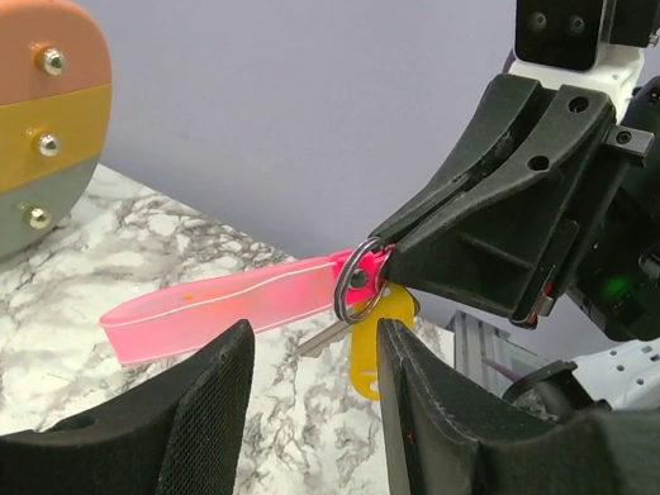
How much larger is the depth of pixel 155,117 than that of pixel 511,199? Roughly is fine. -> by 544 mm
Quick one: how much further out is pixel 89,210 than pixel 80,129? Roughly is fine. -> I'd say 126 mm.
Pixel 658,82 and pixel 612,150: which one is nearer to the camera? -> Pixel 612,150 is closest.
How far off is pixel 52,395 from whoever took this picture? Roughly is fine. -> 397 mm, roughly.
